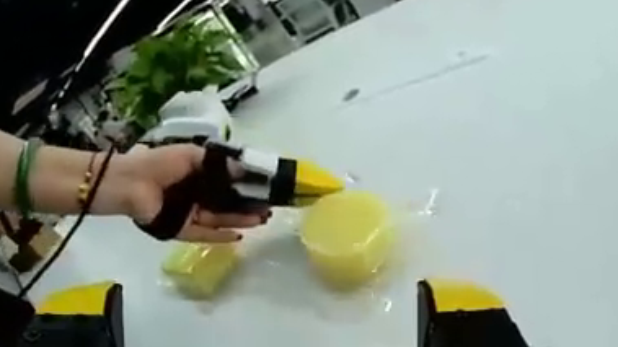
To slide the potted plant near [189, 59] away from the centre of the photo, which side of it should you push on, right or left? right
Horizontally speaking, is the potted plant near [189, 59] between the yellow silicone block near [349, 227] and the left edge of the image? yes
